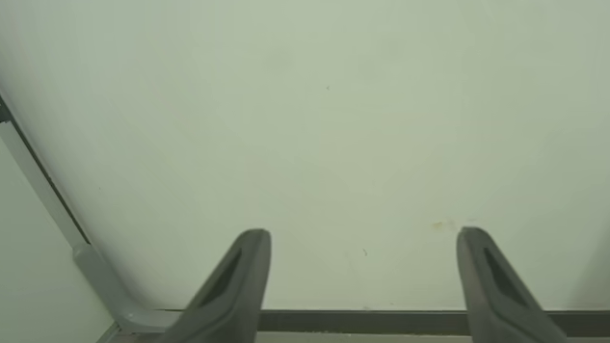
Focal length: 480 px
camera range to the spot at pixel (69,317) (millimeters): 872
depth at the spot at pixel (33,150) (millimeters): 870
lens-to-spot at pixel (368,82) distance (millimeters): 593
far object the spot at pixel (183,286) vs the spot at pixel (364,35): spot at pixel (183,286)
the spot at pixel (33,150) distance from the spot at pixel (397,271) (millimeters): 641
